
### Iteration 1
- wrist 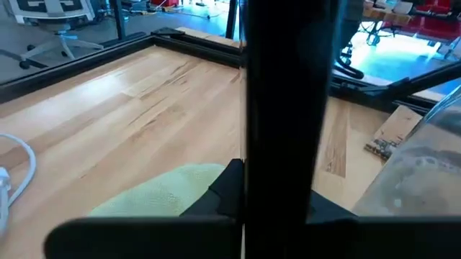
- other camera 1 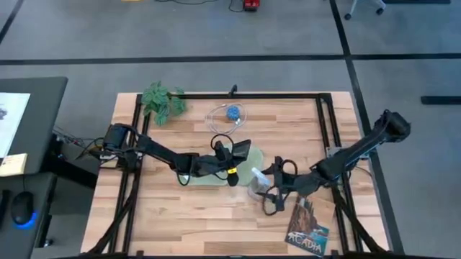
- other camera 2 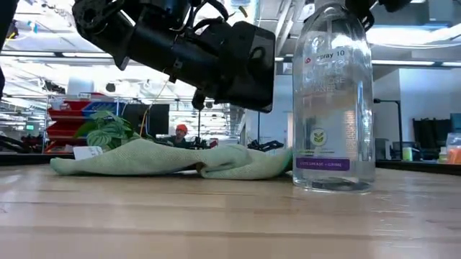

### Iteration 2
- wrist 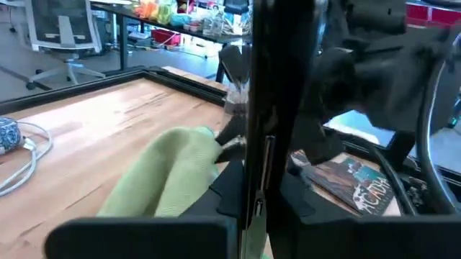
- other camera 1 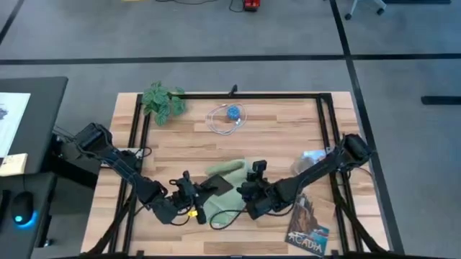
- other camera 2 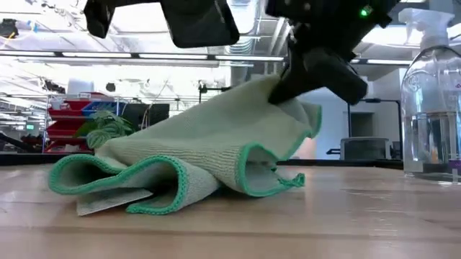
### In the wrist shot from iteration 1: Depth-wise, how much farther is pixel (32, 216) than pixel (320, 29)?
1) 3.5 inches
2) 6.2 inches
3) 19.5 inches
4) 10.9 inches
2)

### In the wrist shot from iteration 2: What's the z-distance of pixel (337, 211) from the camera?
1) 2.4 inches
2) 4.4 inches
1)

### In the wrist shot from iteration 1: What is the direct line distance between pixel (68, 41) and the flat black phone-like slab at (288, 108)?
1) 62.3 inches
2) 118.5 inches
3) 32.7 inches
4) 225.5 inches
2)

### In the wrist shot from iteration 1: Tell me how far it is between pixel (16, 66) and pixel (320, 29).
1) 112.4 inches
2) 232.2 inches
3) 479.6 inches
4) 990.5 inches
1)

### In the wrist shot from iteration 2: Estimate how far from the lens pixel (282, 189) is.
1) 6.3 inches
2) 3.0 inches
2)

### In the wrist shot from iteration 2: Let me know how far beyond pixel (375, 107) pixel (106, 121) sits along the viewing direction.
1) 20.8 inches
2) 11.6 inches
2)

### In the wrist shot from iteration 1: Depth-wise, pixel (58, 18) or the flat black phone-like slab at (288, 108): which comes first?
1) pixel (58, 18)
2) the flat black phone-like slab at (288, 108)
2)

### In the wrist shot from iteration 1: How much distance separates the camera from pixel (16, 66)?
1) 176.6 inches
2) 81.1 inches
2)

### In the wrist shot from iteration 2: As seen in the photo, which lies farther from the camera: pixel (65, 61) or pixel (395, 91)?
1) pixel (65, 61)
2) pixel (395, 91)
1)

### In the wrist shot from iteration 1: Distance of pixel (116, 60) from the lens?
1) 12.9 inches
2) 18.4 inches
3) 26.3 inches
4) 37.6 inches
2)

